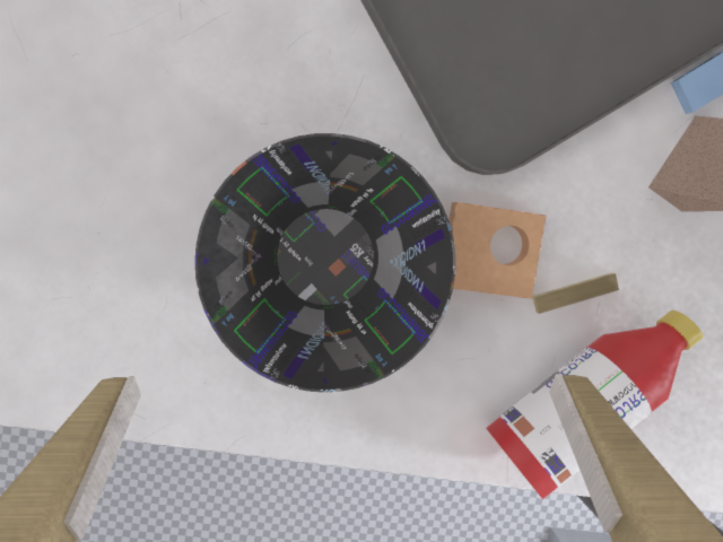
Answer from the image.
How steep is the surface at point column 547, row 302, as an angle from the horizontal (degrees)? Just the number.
0

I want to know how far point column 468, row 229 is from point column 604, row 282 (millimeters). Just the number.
128

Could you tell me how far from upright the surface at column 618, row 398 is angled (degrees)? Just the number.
74

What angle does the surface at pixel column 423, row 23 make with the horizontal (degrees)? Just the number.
0

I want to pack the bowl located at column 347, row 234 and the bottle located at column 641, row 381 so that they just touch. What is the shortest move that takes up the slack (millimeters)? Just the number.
107

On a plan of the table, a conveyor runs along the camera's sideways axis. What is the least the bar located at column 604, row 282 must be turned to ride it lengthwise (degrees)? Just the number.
15

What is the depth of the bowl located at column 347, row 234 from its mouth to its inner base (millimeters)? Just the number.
72

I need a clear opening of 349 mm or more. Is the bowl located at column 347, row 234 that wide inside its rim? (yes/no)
no

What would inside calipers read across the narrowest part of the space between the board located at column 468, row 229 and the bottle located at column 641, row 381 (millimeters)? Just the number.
58

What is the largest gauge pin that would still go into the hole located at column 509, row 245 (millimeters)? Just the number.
32

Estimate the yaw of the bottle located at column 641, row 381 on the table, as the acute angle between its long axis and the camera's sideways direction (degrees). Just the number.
38

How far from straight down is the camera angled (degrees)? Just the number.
8

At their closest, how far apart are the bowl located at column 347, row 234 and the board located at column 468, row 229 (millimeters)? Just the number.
39

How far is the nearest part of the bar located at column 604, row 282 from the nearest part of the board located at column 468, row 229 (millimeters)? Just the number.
6

